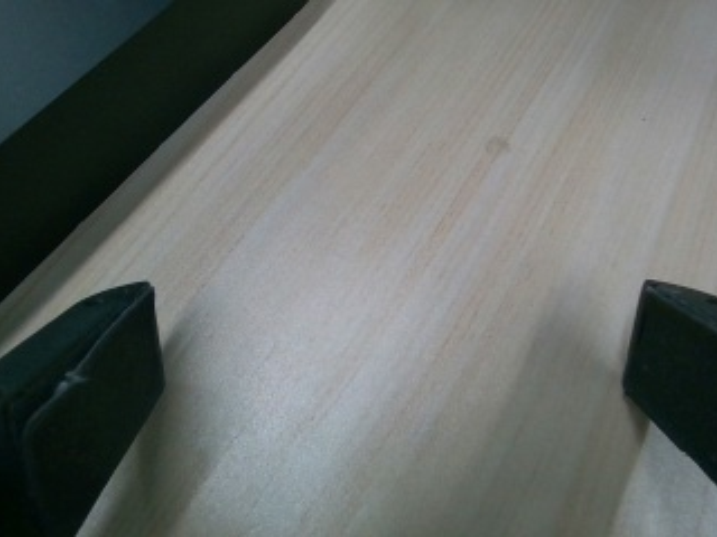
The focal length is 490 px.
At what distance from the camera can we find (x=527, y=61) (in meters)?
0.140

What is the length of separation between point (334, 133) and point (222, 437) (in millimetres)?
78

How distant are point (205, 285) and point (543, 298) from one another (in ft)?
0.240

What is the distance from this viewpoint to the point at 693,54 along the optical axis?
5.66 inches

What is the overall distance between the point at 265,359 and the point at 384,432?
27 mm

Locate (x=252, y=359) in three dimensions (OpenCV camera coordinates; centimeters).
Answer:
(-2.1, 1.8, 9.7)

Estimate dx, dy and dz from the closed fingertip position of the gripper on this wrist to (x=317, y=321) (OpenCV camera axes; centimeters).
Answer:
(-1.6, 0.5, -1.1)

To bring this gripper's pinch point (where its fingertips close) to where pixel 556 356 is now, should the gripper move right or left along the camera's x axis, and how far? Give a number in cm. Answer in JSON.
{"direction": "right", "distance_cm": 3.3}

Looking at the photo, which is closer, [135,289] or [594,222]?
[135,289]

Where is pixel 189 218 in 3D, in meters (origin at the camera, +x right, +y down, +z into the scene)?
(-0.039, -0.012, 0.112)

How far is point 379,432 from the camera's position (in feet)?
0.301

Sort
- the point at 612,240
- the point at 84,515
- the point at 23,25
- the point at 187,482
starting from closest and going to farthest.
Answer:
the point at 84,515, the point at 187,482, the point at 612,240, the point at 23,25

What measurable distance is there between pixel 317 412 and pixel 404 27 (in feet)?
0.376

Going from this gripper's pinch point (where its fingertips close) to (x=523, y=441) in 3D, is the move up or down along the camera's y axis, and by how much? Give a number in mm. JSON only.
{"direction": "down", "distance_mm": 26}

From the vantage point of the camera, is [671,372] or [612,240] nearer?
[671,372]

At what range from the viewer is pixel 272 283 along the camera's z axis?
0.344 feet

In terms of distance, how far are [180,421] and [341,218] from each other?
55mm

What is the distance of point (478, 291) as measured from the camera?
0.106 m

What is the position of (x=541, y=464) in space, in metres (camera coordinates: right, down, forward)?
(0.034, 0.036, 0.091)

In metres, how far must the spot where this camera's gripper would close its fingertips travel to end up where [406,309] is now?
0.010

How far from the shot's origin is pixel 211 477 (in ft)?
0.285

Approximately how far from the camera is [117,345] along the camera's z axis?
6.9 centimetres

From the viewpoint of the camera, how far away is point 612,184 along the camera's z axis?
0.121 m

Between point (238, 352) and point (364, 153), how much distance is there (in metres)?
0.058

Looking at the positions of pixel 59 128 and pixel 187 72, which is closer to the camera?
pixel 59 128

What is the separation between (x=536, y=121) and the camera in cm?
12.9

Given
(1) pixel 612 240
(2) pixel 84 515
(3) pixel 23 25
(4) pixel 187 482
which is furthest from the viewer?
(3) pixel 23 25
